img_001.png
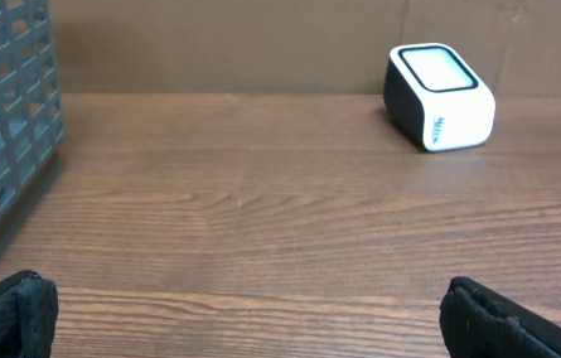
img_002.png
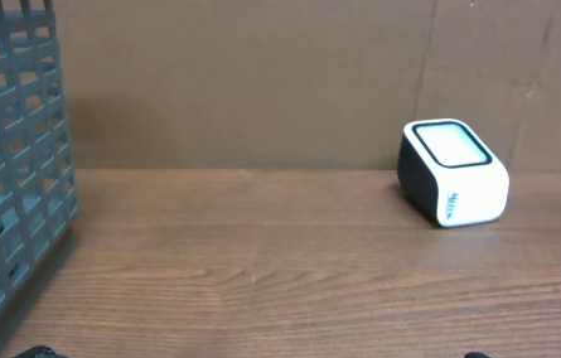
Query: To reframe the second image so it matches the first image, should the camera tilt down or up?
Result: down
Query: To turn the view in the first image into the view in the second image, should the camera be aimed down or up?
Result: up
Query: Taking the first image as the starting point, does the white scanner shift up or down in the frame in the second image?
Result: down
